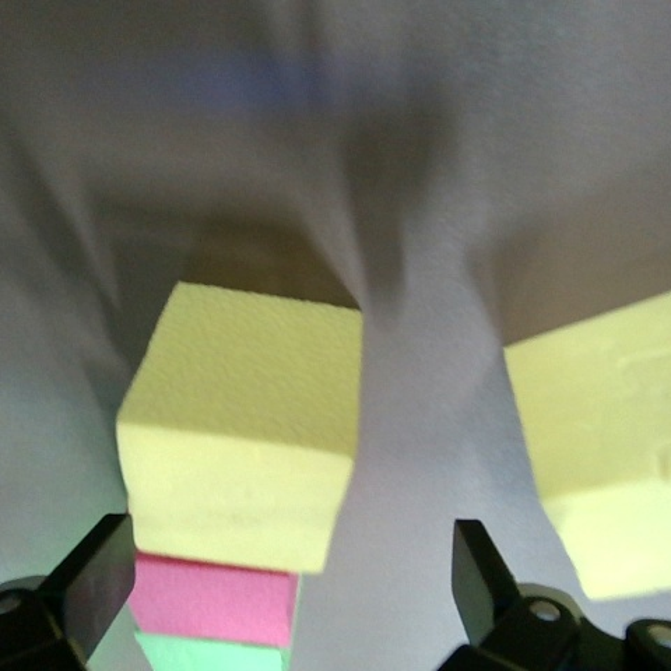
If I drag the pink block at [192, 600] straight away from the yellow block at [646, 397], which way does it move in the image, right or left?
left
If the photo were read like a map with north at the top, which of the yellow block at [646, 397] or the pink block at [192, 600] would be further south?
the pink block
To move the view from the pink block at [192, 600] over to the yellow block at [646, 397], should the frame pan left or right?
right
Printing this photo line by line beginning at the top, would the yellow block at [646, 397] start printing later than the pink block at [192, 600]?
no
